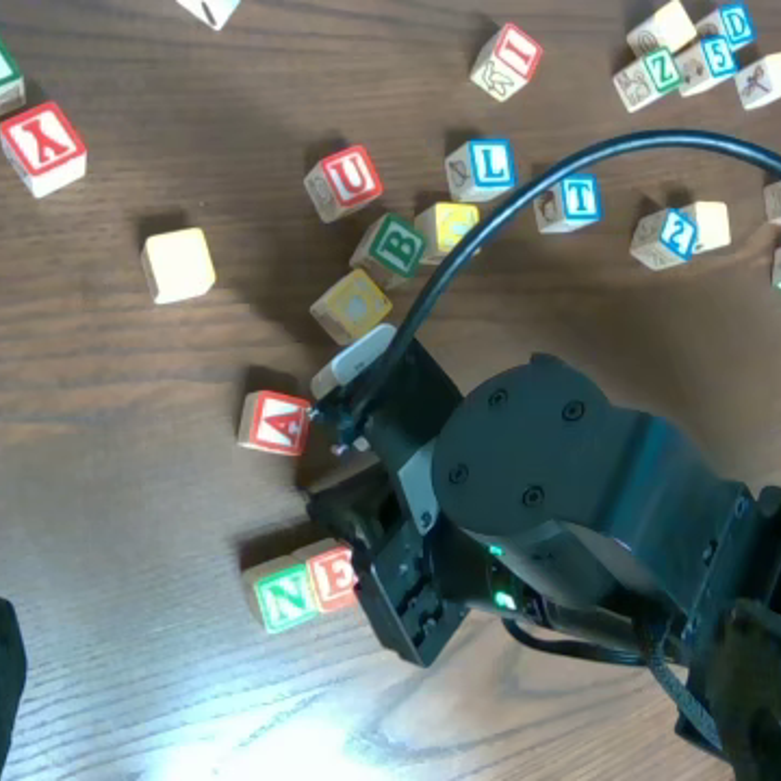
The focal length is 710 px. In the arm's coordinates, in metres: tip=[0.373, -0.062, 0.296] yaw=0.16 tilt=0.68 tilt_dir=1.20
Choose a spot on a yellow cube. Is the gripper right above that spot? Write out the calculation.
Yellow cube: pixel (350, 306)
Going straight down, the gripper lands at: (136, 515)
Offset right in the image ≈ 0.107 m
Offset up in the image ≈ 0.117 m
Image right, in the arm's axes = (cos(yaw), sin(yaw)) = (cos(0.16), sin(0.16)) = (0.987, 0.159)
Image up, in the arm's axes = (-sin(yaw), cos(yaw)) = (-0.159, 0.987)
Move = offset right × image right + offset up × image up = 0.107 × (0.987, 0.159) + 0.117 × (-0.159, 0.987) = (0.087, 0.132) m
New position = tip + move = (0.373, -0.062) + (0.087, 0.132) = (0.460, 0.070) m
Distance to move = √(0.087² + 0.132²) = 0.158 m
Lined up (within 0.02 m)? 0.158 ≥ 0.02, so no
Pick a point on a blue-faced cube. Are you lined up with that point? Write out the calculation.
Blue-faced cube: pixel (567, 207)
Going straight down, the gripper lands at: (136, 515)
Offset right in the image ≈ 0.257 m
Offset up in the image ≈ 0.199 m
Image right, in the arm's axes = (cos(yaw), sin(yaw)) = (cos(0.16), sin(0.16)) = (0.987, 0.159)
Image up, in the arm's axes = (-sin(yaw), cos(yaw)) = (-0.159, 0.987)
Move = offset right × image right + offset up × image up = 0.257 × (0.987, 0.159) + 0.199 × (-0.159, 0.987) = (0.222, 0.237) m
New position = tip + move = (0.373, -0.062) + (0.222, 0.237) = (0.595, 0.175) m
Distance to move = √(0.222² + 0.237²) = 0.325 m
Lined up (within 0.02 m)? 0.325 ≥ 0.02, so no
